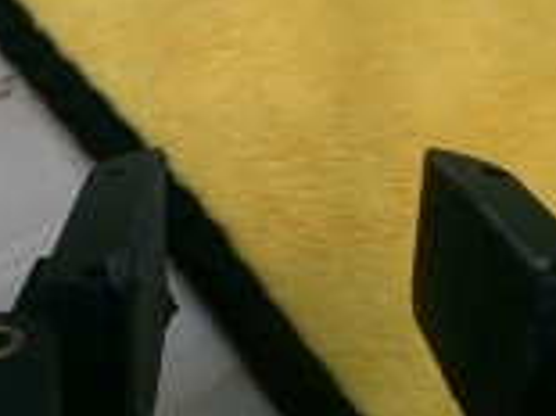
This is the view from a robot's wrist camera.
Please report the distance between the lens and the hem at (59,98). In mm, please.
Approximately 153 millimeters

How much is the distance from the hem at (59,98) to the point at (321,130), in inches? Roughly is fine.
Approximately 2 inches

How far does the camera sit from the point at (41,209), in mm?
Approximately 140 millimeters

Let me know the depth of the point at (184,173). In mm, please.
Approximately 148 millimeters

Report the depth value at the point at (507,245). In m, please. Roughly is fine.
Approximately 0.08 meters

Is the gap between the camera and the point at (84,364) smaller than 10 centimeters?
Yep

